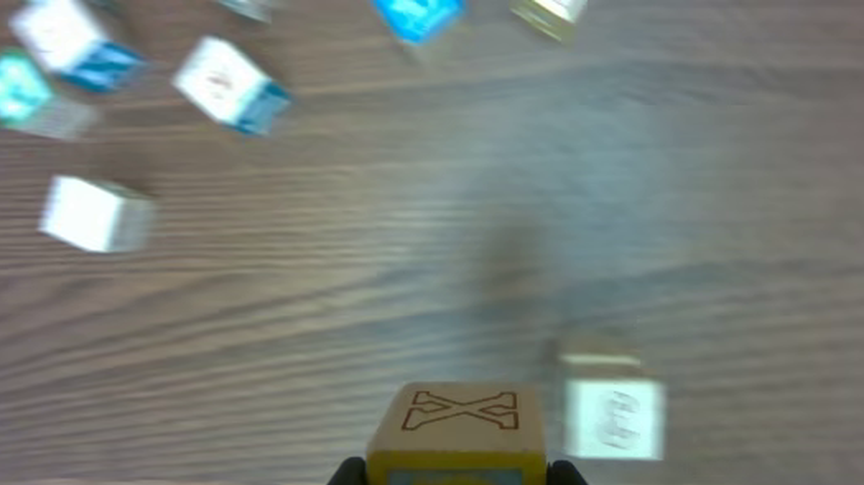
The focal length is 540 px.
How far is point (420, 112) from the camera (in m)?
0.276
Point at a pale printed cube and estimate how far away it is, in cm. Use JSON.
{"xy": [30, 109], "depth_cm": 26.1}
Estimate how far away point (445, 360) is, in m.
0.287
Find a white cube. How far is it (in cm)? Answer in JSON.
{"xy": [96, 212], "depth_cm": 26.3}
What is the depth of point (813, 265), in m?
0.267
